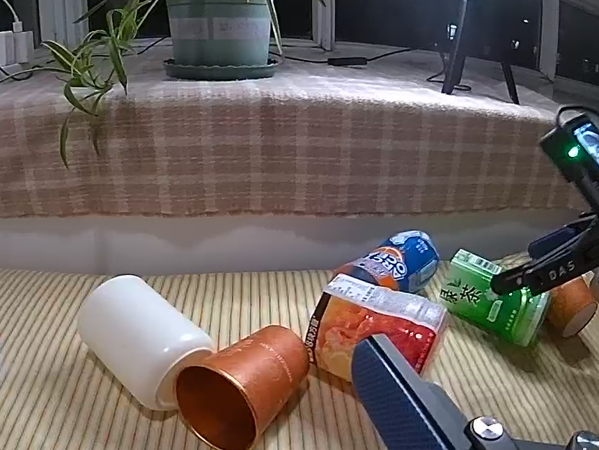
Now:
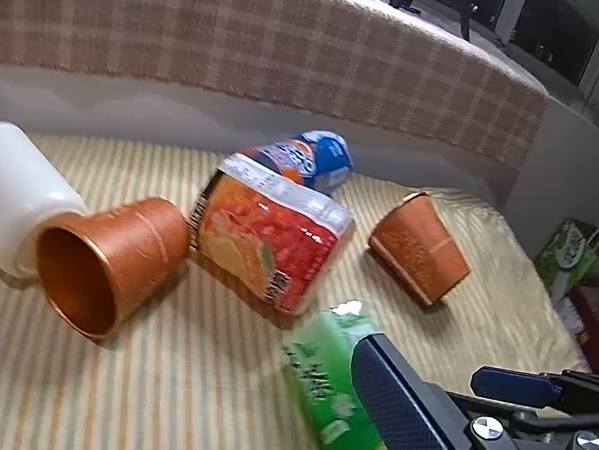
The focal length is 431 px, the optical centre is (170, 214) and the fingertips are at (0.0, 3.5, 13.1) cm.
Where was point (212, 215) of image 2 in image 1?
[325, 333]
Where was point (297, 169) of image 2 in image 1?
[390, 275]
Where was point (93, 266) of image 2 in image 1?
[232, 395]
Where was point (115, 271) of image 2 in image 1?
[251, 396]
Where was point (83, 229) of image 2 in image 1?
[217, 364]
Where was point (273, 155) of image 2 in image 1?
[368, 267]
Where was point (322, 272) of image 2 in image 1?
[426, 364]
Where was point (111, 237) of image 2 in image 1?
[243, 368]
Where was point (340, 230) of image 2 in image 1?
[437, 325]
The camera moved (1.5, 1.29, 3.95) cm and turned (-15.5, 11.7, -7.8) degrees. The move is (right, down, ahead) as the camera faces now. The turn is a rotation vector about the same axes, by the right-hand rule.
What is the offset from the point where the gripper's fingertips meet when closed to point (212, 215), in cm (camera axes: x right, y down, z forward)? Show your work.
In image 1: (325, 333)
Lens distortion: too large to triangulate
Estimated depth: about 27.8 cm
Right of the camera = (x - centre x) * depth / focal length = (212 - 170) * 27.8 / 431 = 2.7 cm
Down from the camera = (y - centre y) * depth / focal length = (215 - 214) * 27.8 / 431 = 0.1 cm
Offset = (right, down, depth) - fingertips = (2.7, 0.1, 27.8) - (0.0, 3.5, 13.1) = (2.7, -3.4, 14.7) cm
Between the fingers? no
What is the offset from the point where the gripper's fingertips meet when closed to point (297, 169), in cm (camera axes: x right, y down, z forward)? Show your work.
In image 1: (390, 275)
Lens distortion: too large to triangulate
Estimated depth: about 33.8 cm
Right of the camera: about 10.3 cm
Down from the camera: about -3.6 cm
Offset = (right, down, depth) - fingertips = (10.3, -3.6, 33.8) - (0.0, 3.5, 13.1) = (10.3, -7.1, 20.7) cm
Between the fingers? no
